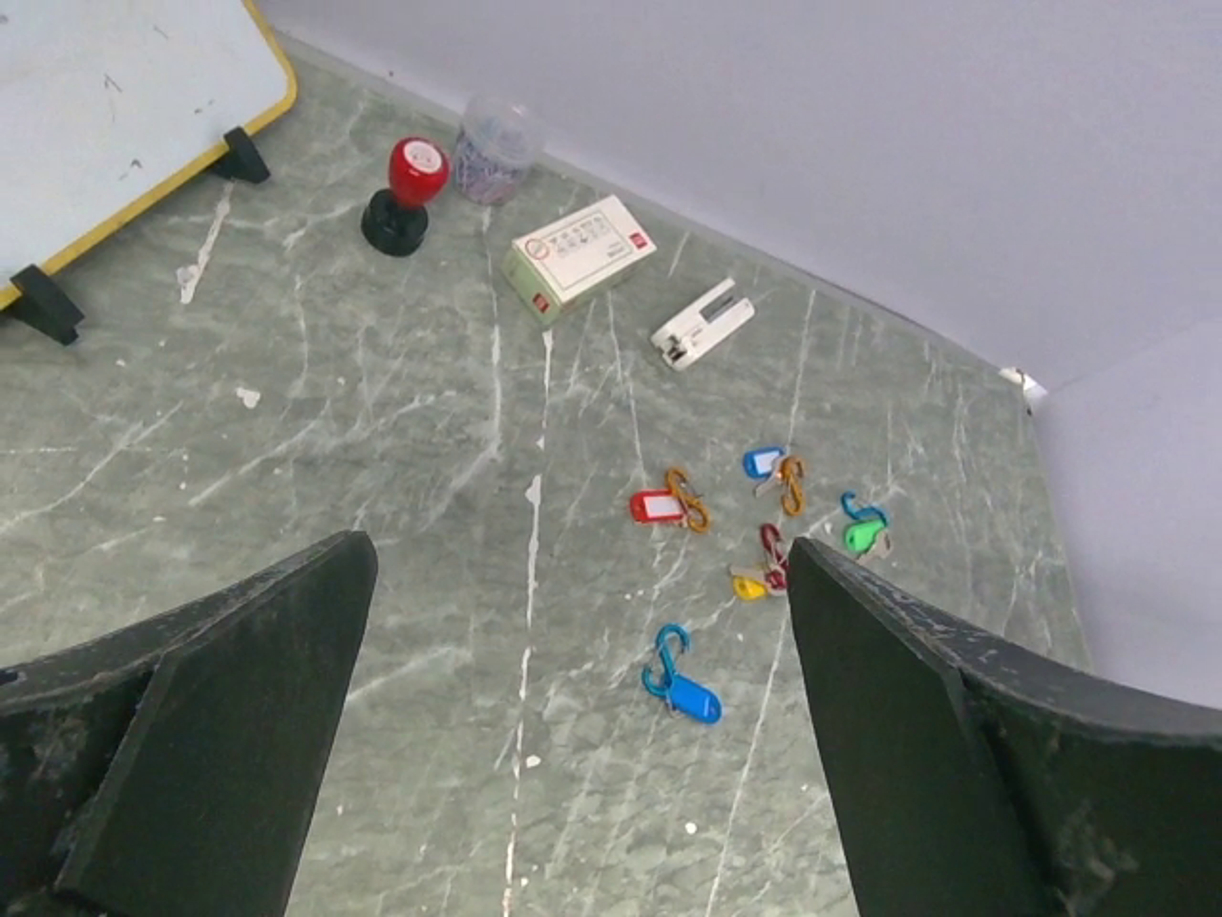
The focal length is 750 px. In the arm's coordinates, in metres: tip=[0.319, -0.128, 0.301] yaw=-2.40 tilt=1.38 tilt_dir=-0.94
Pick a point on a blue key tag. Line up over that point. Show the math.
Blue key tag: at (690, 698)
Where the gripper would land: (316, 730)
Gap right in the image ≈ 0.226 m
Gap up in the image ≈ 0.038 m
Image right, in the arm's axes = (cos(yaw), sin(yaw)) = (cos(-2.40), sin(-2.40)) = (-0.737, -0.675)
Image up, in the arm's axes = (-sin(yaw), cos(yaw)) = (0.675, -0.737)
Move = gap right × image right + gap up × image up = 0.226 × (-0.737, -0.675) + 0.038 × (0.675, -0.737) = (-0.141, -0.181) m
Target = tip + move = (0.319, -0.128) + (-0.141, -0.181) = (0.178, -0.309) m
Distance to move = √((-0.141)² + (-0.181)²) = 0.229 m
Lined up already (within 0.02 m)? 0.229 ≥ 0.02, so no
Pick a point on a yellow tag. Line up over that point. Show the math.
Yellow tag: at (749, 591)
Where the gripper would land: (316, 730)
Gap right in the image ≈ 0.281 m
Gap up in the image ≈ 0.118 m
Image right, in the arm's axes = (cos(yaw), sin(yaw)) = (cos(-2.40), sin(-2.40)) = (-0.737, -0.675)
Image up, in the arm's axes = (-sin(yaw), cos(yaw)) = (0.675, -0.737)
Move = gap right × image right + gap up × image up = 0.281 × (-0.737, -0.675) + 0.118 × (0.675, -0.737) = (-0.127, -0.277) m
Target = tip + move = (0.319, -0.128) + (-0.127, -0.277) = (0.192, -0.405) m
Distance to move = √((-0.127)² + (-0.277)²) = 0.305 m
Lined up already (within 0.02 m)? 0.305 ≥ 0.02, so no
